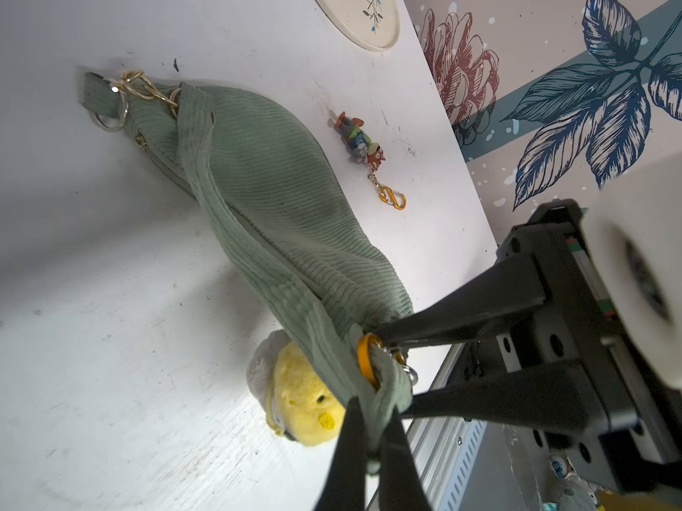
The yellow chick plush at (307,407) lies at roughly 5.5 inches from the camera.
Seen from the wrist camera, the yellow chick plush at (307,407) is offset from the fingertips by 1.3 inches to the left.
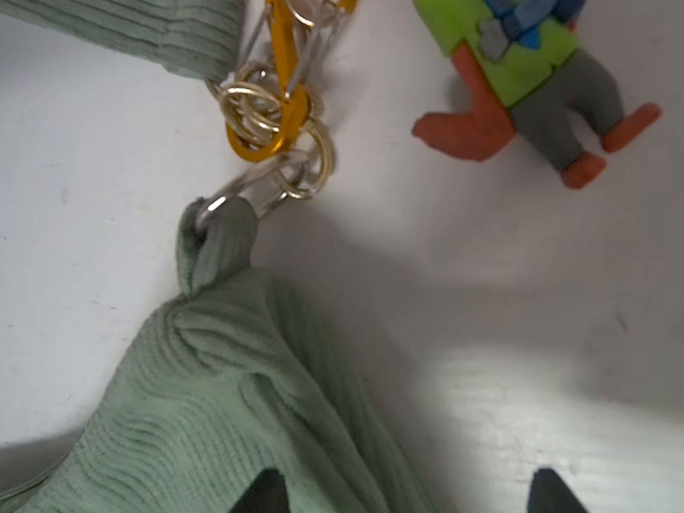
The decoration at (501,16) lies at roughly 3.6 inches from the camera.
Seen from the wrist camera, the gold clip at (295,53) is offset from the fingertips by 1.1 inches to the left.
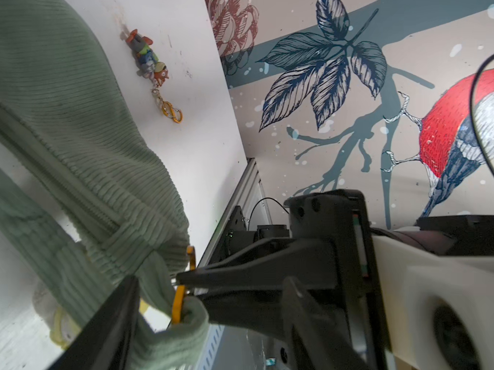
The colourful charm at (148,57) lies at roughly 13.6 inches from the camera.
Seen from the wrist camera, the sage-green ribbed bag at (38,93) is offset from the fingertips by 5.5 inches to the left.
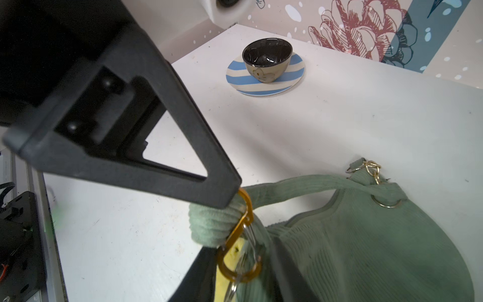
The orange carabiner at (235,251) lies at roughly 3.5 inches from the camera.
